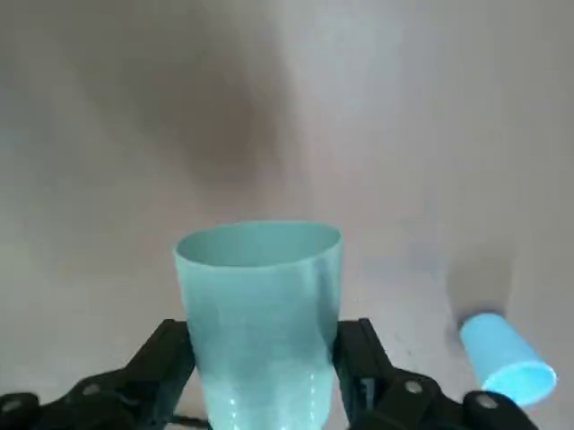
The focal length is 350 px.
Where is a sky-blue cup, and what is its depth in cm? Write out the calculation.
Pixel: (508, 367)
Opposite edges: (479, 384), (524, 340)
Size in the image = sqrt((524 - 479)**2 + (384 - 340)**2) = 63 px
Physical size ~ 7.0 cm
Depth = focal length * physical size / size in the image = 350 * 7.0 / 63 = 38.9 cm
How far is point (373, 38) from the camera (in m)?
0.276
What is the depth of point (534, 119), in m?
0.311
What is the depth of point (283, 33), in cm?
27.3
